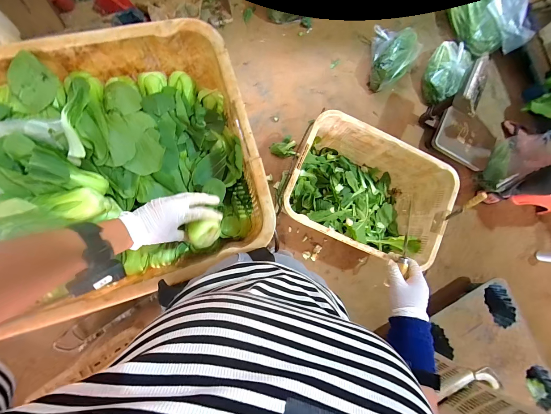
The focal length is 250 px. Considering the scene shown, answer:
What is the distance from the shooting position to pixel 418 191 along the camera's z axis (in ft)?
4.21

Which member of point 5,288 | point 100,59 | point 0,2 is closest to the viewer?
point 5,288

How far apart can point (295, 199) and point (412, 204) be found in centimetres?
61.7

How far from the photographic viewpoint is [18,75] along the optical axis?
46.6 cm

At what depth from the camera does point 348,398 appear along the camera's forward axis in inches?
7.03

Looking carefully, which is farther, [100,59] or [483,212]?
[483,212]

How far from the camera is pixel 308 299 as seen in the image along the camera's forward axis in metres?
0.31

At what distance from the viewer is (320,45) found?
1.45m

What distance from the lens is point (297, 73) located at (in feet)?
4.67

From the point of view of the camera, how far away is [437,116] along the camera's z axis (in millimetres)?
1348

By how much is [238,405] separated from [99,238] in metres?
0.29

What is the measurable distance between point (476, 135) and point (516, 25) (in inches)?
22.69

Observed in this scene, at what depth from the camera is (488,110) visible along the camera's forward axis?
1.52 m

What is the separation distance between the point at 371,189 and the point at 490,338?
95.2cm

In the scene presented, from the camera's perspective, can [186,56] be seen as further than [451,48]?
No

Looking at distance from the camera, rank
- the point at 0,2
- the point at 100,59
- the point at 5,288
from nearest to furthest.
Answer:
1. the point at 5,288
2. the point at 100,59
3. the point at 0,2

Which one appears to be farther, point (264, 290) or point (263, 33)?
point (263, 33)

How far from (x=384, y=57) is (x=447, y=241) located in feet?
3.68

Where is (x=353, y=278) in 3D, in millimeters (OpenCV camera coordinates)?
(411, 378, 1339)

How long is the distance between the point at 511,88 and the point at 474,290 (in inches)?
50.20

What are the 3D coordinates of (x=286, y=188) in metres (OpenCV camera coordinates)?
(0.041, -0.071, 0.987)

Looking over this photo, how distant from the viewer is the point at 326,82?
144.5 centimetres

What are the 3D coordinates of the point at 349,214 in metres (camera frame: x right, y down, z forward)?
(0.354, 0.035, 1.209)
